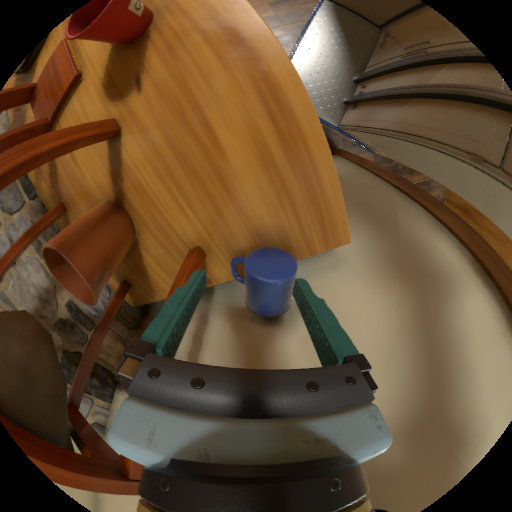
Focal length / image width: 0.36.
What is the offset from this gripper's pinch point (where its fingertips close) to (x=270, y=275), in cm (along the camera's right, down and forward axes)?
(2.4, 0.1, 6.9)

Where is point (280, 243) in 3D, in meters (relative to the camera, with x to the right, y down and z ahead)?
(0.038, -0.019, 0.283)

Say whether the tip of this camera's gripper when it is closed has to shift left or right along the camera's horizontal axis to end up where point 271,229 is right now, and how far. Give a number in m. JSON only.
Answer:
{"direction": "right", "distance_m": 0.028}

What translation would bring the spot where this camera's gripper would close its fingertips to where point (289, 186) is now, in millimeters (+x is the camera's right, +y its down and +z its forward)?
(49, -115, 57)

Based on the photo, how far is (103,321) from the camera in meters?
0.28

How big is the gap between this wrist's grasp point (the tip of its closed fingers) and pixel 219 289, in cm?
27.6

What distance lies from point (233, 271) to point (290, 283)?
0.360 feet

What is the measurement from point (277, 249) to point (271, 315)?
0.10 meters

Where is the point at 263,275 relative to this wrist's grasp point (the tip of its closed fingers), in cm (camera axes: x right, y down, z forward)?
(1.5, 0.1, 6.9)

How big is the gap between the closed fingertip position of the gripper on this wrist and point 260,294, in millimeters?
87

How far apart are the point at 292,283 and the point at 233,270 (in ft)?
0.36

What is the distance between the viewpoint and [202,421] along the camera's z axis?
0.107 ft

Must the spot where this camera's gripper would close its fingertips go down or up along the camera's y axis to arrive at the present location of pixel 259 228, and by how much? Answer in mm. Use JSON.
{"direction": "up", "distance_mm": 65}

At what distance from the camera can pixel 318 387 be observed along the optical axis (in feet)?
0.15

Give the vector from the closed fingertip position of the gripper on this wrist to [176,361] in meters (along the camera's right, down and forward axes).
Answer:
(-0.022, 0.012, -0.114)

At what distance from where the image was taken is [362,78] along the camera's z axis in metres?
0.41

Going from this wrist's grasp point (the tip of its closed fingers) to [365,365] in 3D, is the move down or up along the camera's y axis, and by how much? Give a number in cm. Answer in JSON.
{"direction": "down", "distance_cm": 2.6}

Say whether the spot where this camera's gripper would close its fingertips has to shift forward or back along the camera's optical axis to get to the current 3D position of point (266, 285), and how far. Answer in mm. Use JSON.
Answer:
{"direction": "forward", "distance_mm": 67}

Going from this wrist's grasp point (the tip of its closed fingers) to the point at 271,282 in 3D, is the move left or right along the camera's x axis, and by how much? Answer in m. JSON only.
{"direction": "right", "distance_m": 0.025}

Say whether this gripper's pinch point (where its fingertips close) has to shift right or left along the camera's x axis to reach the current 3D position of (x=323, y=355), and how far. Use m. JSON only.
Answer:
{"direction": "right", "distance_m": 0.043}
